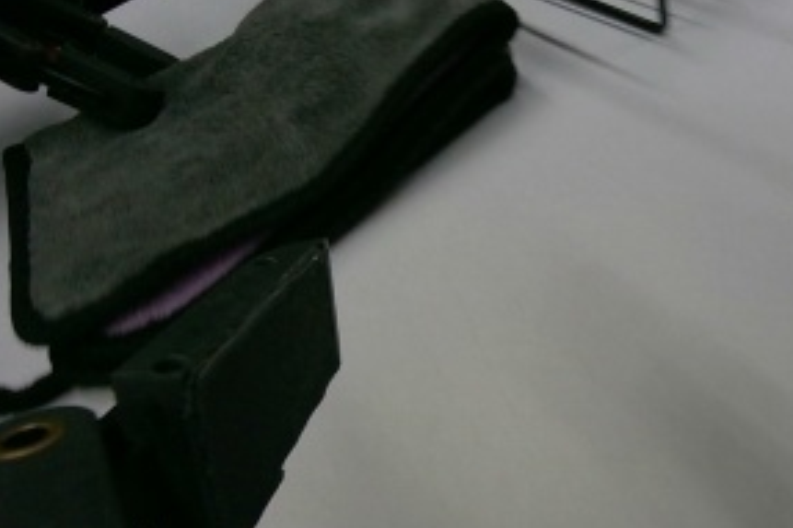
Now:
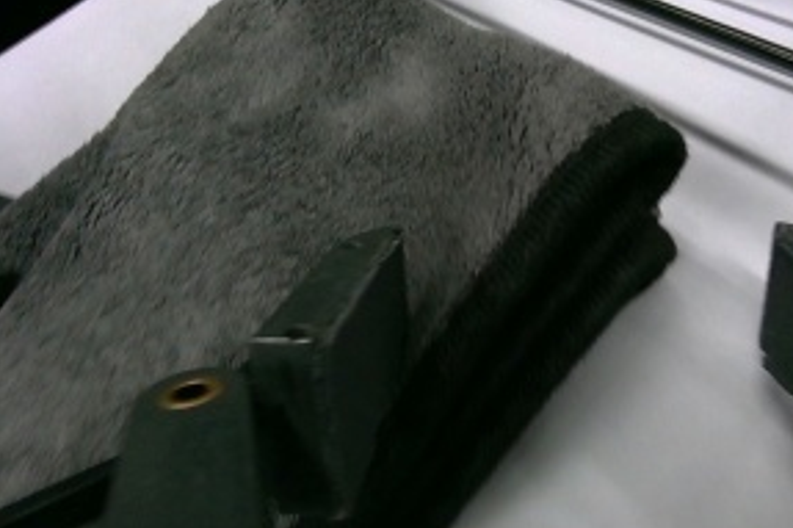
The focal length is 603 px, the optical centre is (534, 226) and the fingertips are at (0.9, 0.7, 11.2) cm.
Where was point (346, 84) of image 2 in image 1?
[366, 8]
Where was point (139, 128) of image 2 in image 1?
[254, 26]
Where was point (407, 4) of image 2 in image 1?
out of view
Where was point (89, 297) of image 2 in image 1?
[217, 104]
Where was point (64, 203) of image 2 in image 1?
[207, 63]
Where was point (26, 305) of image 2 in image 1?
[179, 110]
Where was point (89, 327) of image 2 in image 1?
[222, 114]
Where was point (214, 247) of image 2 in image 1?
[293, 70]
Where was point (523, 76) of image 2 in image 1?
out of view
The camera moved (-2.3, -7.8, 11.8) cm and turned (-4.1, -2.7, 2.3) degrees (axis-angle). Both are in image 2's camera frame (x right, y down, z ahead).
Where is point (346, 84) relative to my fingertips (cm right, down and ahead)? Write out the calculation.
In image 1: (366, 8)
Lens distortion: small
Without the rotation = (366, 8) rotated by (4.1, 2.7, -2.3) degrees = (382, -33)
Parallax in y = -33 - 84 = -117 px
Pixels from centre = -33 - 226 = -259 px
Depth = (focal length · move down - pixels from centre · move ahead) / parallax = (603 · (-7.8) - (-259) · 11.8) / (-117) = (-4703.4 - (-3056.2)) / (-117) = -1647.2 / (-117) = 14.1 cm
Right of the camera = (x - centre x) · depth / focal length = (346 - 534) · 14.1 / 603 = -4.4 cm
Down from the camera = (y - centre y) · depth / focal length = (84 - 226) · 14.1 / 603 = -3.3 cm
From the fingertips = (right, down, depth) - fingertips = (-4.4, -3.3, 14.1) - (0.9, 0.7, 11.2) = (-5.3, -4.0, 2.9) cm
Between the fingers? no
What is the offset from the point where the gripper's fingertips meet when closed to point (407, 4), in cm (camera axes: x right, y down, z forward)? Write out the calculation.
In image 1: out of view, so can't triangulate
Depth ≈ 15.2 cm
Right of the camera = (x - centre x) · depth / focal length = (407 - 534) · 15.2 / 603 = -3.2 cm
Down from the camera = (y - centre y) · depth / focal length = (4 - 226) · 15.2 / 603 = -5.6 cm
From the fingertips = (right, down, depth) - fingertips = (-3.2, -5.6, 15.2) - (0.9, 0.7, 11.2) = (-4.1, -6.3, 4.0) cm
Between the fingers? no
